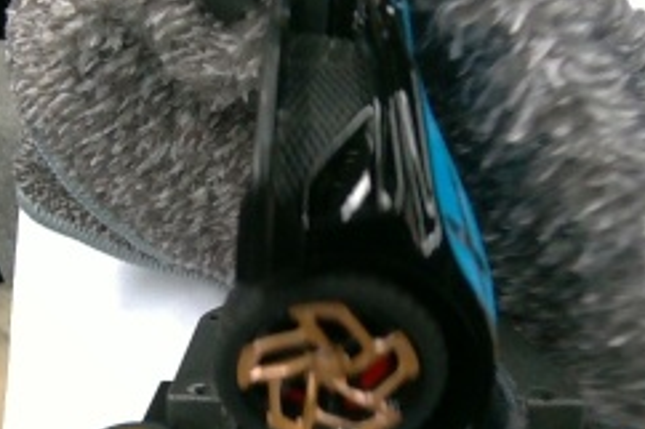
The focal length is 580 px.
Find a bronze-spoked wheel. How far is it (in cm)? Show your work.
Position in the image: (331, 353)
Edges: (217, 367), (446, 367)
Apparent span = 446 − 217 = 229 px
Real span ≈ 2.7 cm
Distance from the camera = focal length × real span ÷ apparent span = 580 × 2.7 ÷ 229 = 6.8 cm
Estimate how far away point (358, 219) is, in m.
0.07
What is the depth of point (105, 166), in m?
0.15
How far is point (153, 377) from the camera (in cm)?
20.0
